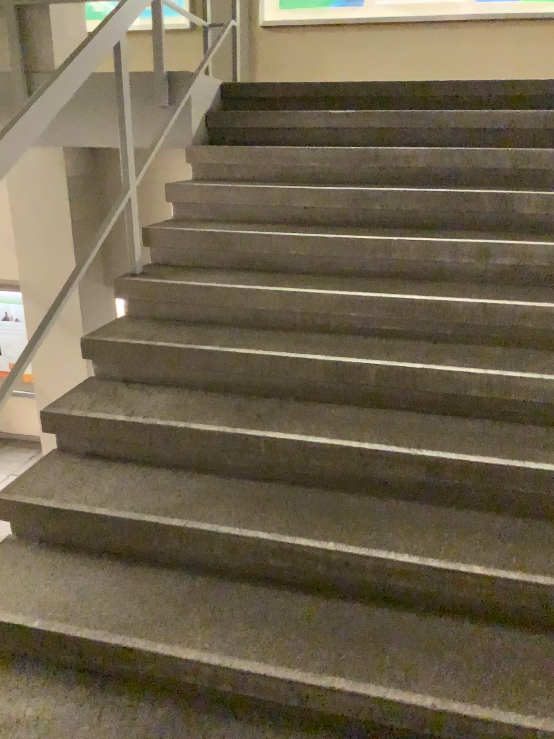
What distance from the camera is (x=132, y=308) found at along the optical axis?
8.11 ft

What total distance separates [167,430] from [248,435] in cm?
27

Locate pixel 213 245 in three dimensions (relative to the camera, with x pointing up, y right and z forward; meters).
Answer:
(0.50, -0.27, 2.61)

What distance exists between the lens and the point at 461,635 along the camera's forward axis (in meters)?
1.53

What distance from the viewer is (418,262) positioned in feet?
7.97

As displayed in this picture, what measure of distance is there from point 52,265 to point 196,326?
59.3 inches

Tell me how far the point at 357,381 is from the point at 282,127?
171cm

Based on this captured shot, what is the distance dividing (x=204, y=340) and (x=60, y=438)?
0.61 meters

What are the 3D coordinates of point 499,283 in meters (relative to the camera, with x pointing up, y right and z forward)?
(0.30, 0.85, 2.32)

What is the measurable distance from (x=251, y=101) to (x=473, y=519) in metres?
2.56

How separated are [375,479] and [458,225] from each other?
128 cm

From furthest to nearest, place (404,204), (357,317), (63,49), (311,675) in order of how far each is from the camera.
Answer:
(63,49) → (404,204) → (357,317) → (311,675)

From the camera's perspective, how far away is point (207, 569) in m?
1.75

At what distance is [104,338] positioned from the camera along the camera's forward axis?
224cm

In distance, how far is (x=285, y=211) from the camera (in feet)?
8.95

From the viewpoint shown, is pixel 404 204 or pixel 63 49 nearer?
pixel 404 204

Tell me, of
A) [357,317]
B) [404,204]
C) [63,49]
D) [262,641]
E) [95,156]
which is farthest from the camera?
[95,156]

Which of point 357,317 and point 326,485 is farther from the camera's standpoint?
point 357,317

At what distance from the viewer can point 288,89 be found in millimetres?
3336

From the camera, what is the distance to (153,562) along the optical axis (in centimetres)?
178

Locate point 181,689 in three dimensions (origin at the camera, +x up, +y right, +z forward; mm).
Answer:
(-844, -242, 1566)

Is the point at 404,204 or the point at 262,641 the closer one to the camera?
the point at 262,641

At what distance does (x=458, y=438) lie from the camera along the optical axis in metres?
1.88
